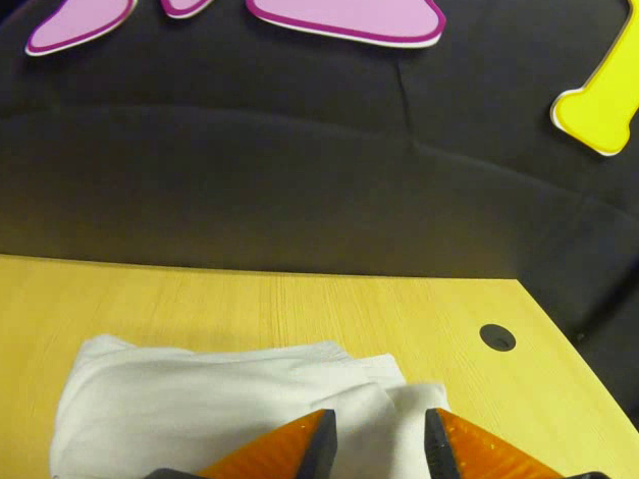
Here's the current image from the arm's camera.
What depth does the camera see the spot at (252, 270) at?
0.398 m
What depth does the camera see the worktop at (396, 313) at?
0.374 m
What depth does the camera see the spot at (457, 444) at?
0.086 m
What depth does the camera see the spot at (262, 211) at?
0.319 m
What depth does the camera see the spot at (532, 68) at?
0.203 m
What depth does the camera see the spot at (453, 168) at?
0.287 m
